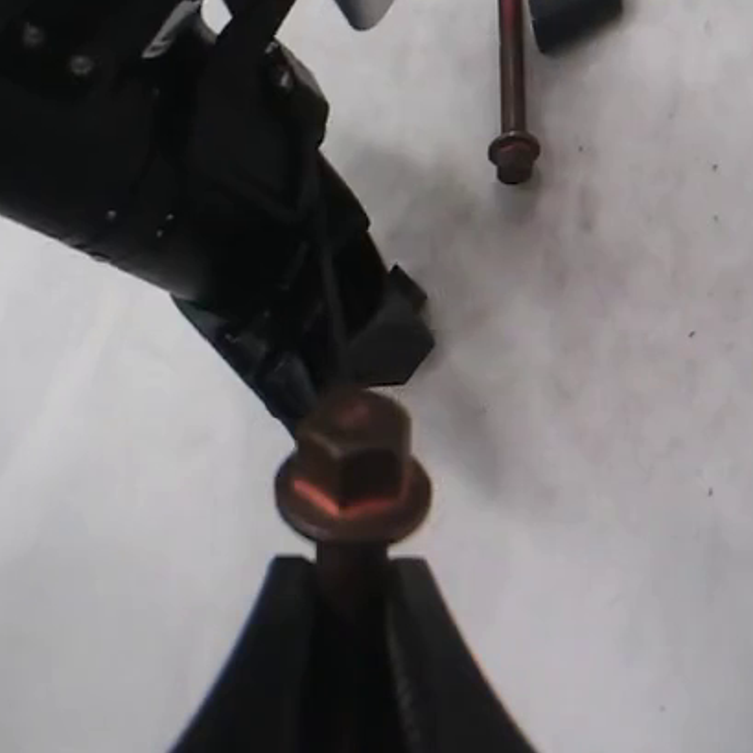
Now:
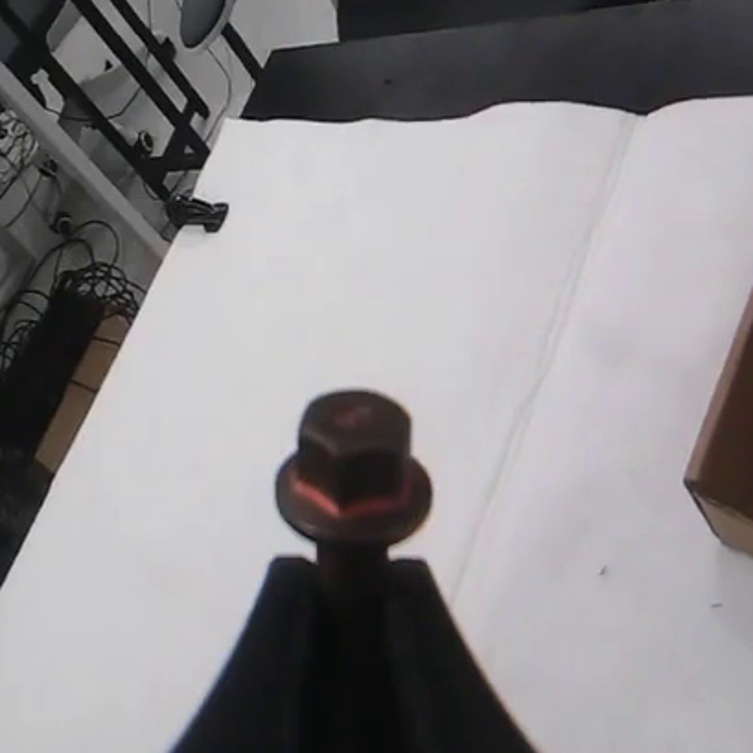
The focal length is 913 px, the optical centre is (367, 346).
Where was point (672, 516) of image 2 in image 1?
out of view
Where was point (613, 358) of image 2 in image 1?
out of view
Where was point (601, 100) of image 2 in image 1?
out of view
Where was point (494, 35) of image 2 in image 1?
out of view
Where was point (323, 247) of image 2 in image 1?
out of view
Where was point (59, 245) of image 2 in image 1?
out of view
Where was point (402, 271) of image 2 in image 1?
out of view
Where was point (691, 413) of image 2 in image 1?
out of view
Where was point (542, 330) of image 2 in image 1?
out of view
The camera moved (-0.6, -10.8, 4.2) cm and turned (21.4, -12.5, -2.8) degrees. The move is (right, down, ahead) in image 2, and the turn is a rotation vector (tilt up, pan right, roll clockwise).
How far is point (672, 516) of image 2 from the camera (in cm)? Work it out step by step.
Same point in image 1: out of view, so can't triangulate
Depth by eye ≈ 35.0 cm
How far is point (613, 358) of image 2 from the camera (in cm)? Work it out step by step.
Same point in image 1: out of view, so can't triangulate
Depth by eye ≈ 40.0 cm
